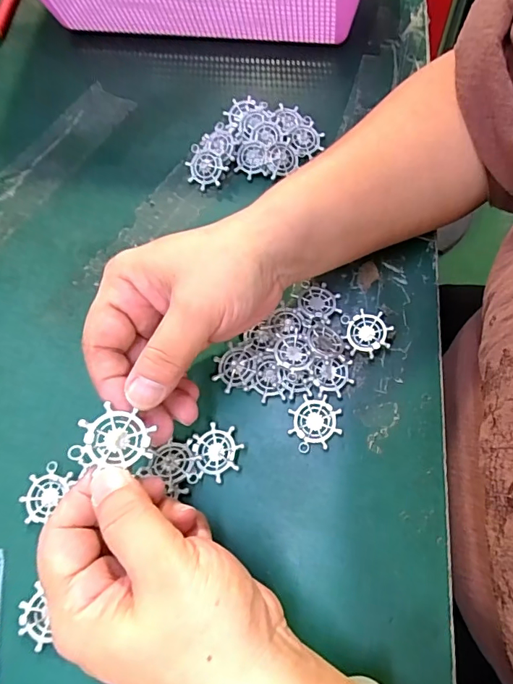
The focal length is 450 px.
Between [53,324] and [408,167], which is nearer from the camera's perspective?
[408,167]

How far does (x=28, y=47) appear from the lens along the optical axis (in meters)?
0.406

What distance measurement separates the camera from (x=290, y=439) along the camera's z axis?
267 mm

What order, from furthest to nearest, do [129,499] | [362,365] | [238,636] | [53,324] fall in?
[53,324], [362,365], [129,499], [238,636]

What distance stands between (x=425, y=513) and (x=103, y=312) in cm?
20.0

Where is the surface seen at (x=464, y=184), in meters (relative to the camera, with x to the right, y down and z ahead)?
(0.130, -0.097, 0.258)

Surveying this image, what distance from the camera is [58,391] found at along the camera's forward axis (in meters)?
0.300

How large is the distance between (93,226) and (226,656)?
0.924 feet

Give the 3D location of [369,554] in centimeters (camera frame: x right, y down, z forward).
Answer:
(6.4, 11.8, 24.0)

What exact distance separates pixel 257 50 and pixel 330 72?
0.064 m

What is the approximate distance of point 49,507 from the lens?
0.892ft

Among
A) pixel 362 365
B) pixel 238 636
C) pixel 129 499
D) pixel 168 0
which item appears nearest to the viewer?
pixel 238 636

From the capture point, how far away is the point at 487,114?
235 millimetres

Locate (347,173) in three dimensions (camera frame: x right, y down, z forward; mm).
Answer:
(54, -95, 246)

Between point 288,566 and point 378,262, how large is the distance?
0.649 feet

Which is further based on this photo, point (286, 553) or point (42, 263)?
point (42, 263)

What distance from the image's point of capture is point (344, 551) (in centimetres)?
24.2

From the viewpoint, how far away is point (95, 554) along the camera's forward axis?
19.6cm

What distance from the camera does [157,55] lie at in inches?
15.29

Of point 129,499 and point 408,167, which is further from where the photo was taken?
point 408,167

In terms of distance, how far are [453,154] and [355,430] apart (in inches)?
6.88

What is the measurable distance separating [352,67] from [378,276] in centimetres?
19.6

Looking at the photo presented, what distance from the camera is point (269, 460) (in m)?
0.266
